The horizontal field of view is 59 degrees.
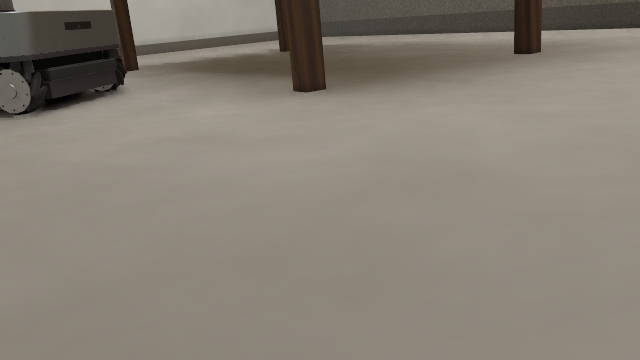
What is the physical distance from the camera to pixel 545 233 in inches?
19.92

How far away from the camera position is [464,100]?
3.994 feet

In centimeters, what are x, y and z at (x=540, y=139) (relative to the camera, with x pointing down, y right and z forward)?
(-5.9, 32.3, 83.5)

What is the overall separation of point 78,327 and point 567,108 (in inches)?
36.11

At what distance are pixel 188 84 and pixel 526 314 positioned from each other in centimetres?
181.9

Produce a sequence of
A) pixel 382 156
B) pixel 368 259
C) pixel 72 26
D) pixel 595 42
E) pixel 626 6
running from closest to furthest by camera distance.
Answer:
pixel 368 259 < pixel 382 156 < pixel 72 26 < pixel 595 42 < pixel 626 6

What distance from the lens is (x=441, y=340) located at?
0.359 meters

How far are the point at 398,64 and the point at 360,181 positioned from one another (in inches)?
57.96

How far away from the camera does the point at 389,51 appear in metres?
2.751

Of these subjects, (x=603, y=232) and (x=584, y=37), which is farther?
(x=584, y=37)

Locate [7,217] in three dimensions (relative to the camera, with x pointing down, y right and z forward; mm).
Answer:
(45, -377, 687)

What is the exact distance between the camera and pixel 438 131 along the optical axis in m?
0.945

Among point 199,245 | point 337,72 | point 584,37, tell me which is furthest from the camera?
point 584,37

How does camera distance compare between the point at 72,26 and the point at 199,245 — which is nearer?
the point at 199,245

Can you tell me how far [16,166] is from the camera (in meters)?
0.960

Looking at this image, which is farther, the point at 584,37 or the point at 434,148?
the point at 584,37

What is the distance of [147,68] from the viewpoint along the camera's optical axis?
3.040 meters

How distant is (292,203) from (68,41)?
137.0 cm

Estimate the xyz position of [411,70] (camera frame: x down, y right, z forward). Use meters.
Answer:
(-0.359, 0.300, 1.866)

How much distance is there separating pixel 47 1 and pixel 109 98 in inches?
115.17

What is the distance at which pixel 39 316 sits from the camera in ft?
1.429

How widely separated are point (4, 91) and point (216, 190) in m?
1.171

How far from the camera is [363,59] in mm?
2435
